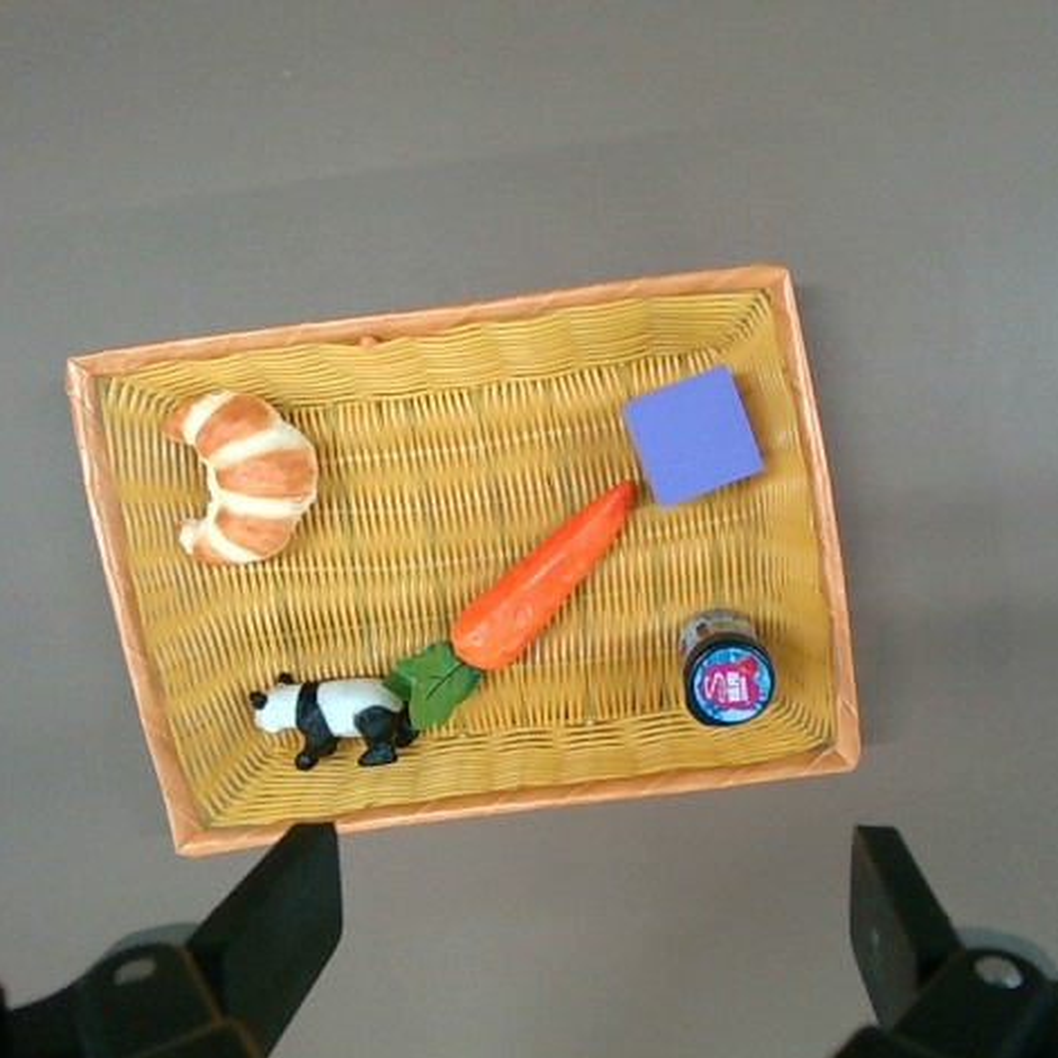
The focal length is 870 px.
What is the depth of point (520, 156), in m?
0.513
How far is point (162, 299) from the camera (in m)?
0.516
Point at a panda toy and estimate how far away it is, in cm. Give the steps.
Position in the image: (351, 706)
Edge pixels: (254, 722), (407, 722)
Apparent size = 407 − 254 = 153 px
Physical size ≈ 9.1 cm
Depth = focal length × physical size ÷ apparent size = 870 × 9.1 ÷ 153 = 51.7 cm
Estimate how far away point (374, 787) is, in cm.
51.0
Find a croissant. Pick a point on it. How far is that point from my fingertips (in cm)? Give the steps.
Where the fingertips would meet: at (594, 877), depth ≈ 16.4 cm
Croissant: at (261, 461), depth ≈ 47.9 cm
Ahead = object depth − fingertip depth = 47.9 − 16.4 = 31.5 cm
Right of the fingertips ≈ -20.4 cm
Down from the fingertips ≈ -11.0 cm
Total distance = √(ahead² + right² + down²) = √(31.5² + (-20.4)² + (-11.0)²) = 39.1 cm
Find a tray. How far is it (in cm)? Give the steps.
Position in the image: (466, 425)
Edge pixels: (115, 608), (832, 512)
Apparent size = √((832 − 115)² + (608 − 512)²) = 723 px
Physical size ≈ 39.5 cm
Depth = focal length × physical size ÷ apparent size = 870 × 39.5 ÷ 723 = 47.5 cm
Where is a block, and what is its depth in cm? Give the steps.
Position in the image: (690, 427)
Edge pixels: (641, 456), (746, 417)
Apparent size = √((746 − 641)² + (456 − 417)²) = 112 px
Physical size ≈ 6.0 cm
Depth = focal length × physical size ÷ apparent size = 870 × 6.0 ÷ 112 = 46.6 cm
